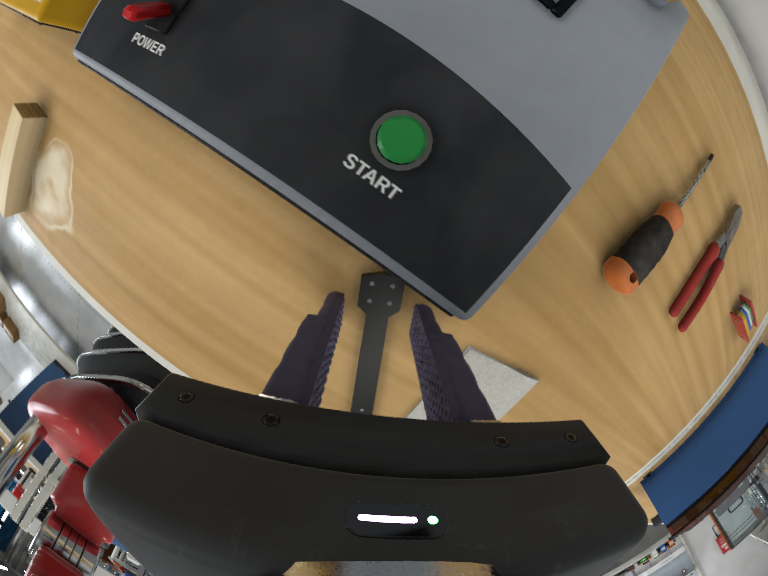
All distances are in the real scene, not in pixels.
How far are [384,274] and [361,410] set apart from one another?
127 mm

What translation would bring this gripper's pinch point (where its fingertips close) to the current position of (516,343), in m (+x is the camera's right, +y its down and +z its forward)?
(0.114, 0.028, 0.028)

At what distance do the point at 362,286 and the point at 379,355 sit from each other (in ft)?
0.19

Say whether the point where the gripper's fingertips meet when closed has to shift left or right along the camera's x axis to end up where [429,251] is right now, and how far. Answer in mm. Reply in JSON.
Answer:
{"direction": "right", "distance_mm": 24}

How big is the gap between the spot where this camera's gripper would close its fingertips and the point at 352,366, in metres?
0.06

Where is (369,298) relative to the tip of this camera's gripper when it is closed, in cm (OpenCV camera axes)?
(-0.6, -1.1, 0.3)

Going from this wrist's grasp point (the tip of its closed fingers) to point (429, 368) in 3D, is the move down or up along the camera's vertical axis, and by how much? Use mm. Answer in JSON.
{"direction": "down", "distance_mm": 19}

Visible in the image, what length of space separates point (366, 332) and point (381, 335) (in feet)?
0.04

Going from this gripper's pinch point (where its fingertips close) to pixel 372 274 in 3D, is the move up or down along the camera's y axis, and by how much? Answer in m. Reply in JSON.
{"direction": "up", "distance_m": 0.027}

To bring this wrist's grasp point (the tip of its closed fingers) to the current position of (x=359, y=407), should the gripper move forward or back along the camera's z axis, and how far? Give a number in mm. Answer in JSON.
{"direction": "forward", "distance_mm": 44}

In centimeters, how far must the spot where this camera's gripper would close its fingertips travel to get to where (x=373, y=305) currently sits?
0.8

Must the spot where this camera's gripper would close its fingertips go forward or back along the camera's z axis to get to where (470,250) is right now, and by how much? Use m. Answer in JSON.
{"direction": "back", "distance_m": 0.076}

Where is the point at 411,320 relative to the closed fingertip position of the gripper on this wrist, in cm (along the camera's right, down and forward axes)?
(2.5, 0.6, 1.7)

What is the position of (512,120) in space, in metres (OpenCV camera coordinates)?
(0.055, -0.071, 0.109)

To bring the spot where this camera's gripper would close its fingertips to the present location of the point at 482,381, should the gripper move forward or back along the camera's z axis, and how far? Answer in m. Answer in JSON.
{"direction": "forward", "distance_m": 0.039}

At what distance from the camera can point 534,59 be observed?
0.10m

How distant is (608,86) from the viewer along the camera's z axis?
0.10 m

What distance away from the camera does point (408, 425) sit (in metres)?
0.07

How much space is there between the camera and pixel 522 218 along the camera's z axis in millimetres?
126

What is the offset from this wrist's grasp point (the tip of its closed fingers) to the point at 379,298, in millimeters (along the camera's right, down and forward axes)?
(1, -11, 3)
